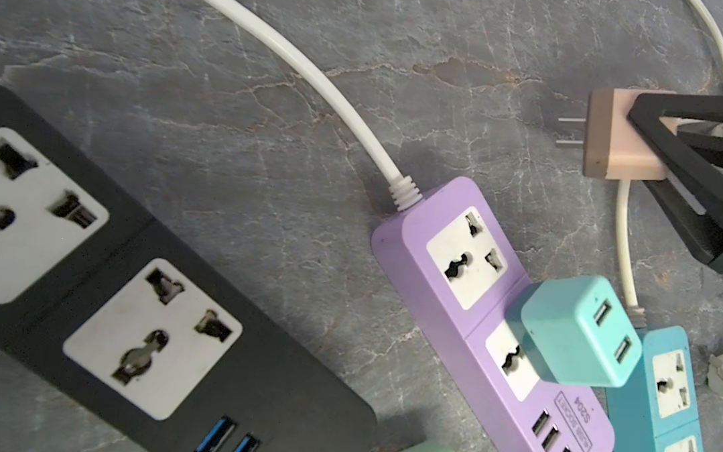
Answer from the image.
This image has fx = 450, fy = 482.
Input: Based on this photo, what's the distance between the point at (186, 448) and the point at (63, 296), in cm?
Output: They're about 5.4 cm apart.
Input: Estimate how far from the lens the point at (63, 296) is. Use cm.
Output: Roughly 14.7 cm.
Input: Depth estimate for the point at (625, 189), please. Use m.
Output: About 0.283 m.
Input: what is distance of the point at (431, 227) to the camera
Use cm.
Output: Approximately 19.6 cm.
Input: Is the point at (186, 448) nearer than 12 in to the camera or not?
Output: Yep.
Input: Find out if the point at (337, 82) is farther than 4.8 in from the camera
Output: Yep.
